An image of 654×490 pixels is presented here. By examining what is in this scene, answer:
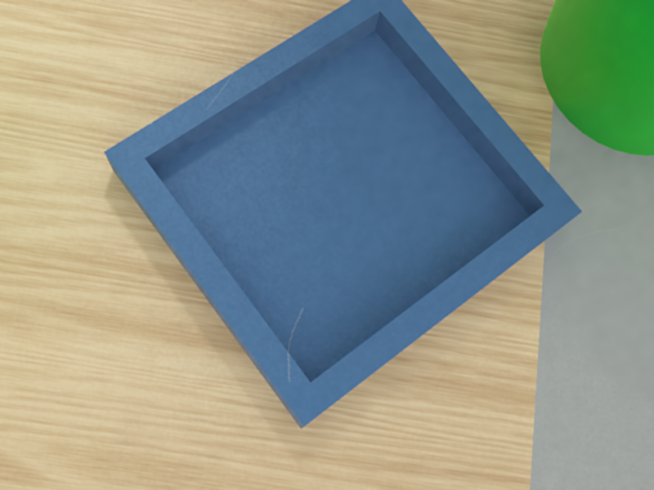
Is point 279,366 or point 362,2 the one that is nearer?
point 279,366

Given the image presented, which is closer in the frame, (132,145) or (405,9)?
(132,145)

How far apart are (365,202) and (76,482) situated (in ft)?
0.359

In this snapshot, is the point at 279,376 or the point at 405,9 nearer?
the point at 279,376

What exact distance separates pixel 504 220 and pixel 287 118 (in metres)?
0.072

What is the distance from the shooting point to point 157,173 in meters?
0.217

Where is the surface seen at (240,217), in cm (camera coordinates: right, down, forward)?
(-2.5, -0.8, 21.6)

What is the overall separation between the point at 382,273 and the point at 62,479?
0.102 meters

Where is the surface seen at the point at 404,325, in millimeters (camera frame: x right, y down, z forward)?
(21, 22, 201)

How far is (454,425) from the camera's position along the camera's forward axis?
208 mm

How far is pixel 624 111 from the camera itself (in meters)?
0.211

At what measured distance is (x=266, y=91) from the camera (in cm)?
22.3

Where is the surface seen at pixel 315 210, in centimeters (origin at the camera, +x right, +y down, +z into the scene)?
(-0.3, -1.0, 21.9)

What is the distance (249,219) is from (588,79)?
104 mm

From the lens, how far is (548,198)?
21.5 cm

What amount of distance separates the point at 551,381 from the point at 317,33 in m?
0.122

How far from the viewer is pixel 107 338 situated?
0.206m

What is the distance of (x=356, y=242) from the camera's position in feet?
0.712

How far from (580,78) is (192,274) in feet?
0.405

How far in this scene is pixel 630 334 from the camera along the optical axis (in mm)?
221

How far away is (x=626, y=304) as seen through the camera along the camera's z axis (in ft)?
0.733
